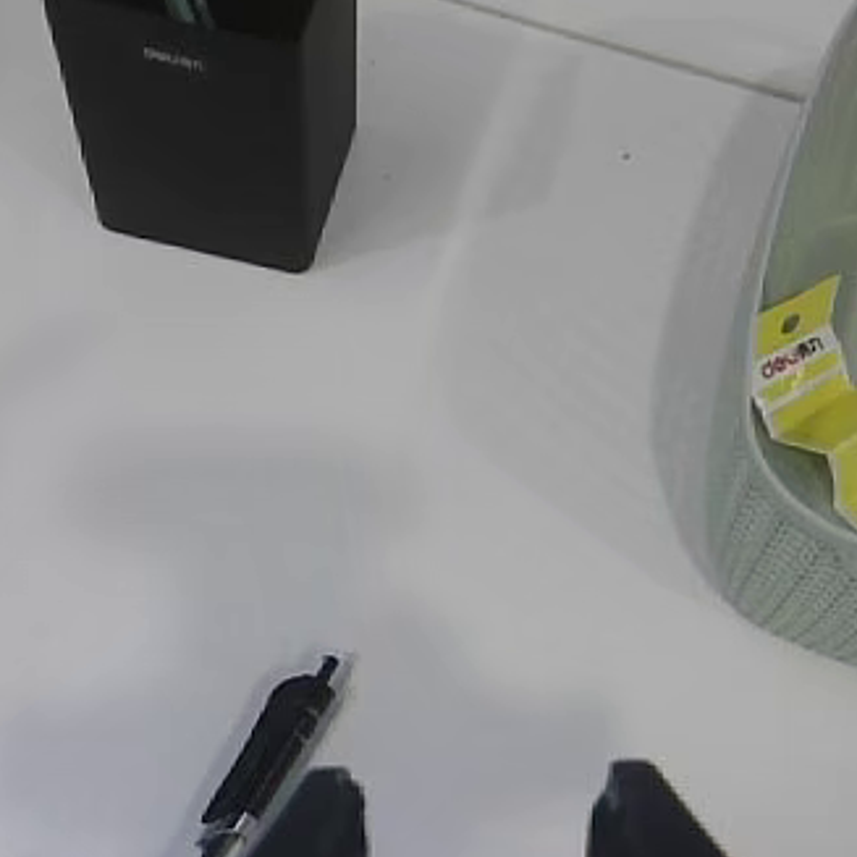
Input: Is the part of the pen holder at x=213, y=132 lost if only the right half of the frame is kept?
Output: yes
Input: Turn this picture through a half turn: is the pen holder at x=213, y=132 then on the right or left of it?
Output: right
